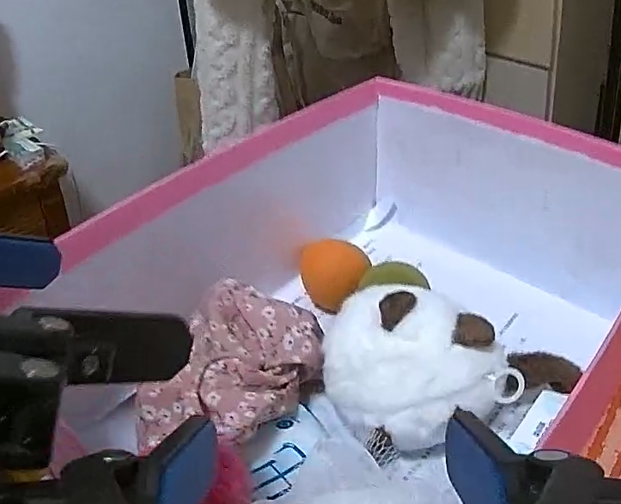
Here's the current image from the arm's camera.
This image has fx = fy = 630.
[INFO] depth to pixel (511,343): 34.5 cm.
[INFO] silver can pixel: Not in this picture.
